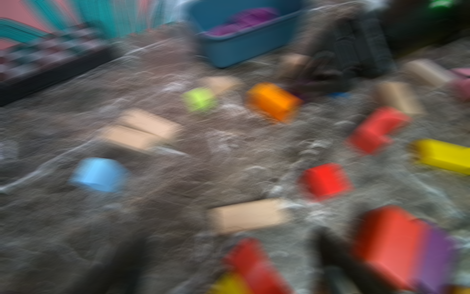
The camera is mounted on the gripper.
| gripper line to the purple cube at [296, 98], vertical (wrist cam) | Up 2.8 cm |
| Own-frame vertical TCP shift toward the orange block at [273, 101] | Up |
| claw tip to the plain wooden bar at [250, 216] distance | 8.6 cm |
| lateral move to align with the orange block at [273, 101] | Right 6.2 cm |
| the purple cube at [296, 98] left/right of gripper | Right |
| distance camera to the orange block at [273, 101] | 24.0 cm |
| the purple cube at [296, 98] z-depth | 26.2 cm |
